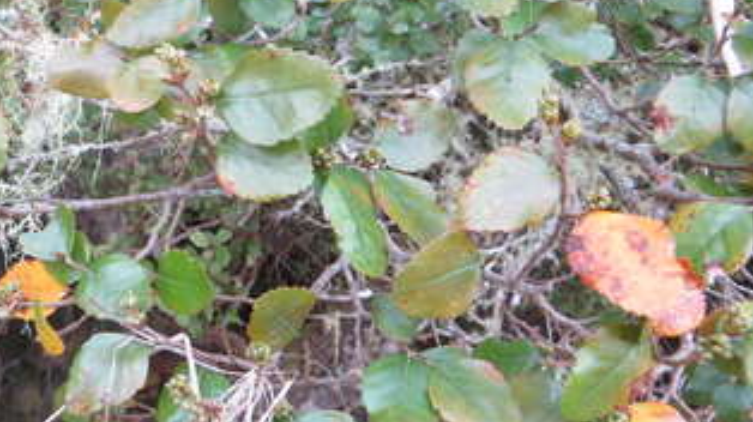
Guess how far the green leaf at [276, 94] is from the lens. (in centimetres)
58.7 centimetres
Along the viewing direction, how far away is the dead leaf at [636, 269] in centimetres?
52.2 centimetres
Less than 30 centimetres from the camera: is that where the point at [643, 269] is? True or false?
False
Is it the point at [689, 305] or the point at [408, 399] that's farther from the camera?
The point at [408, 399]
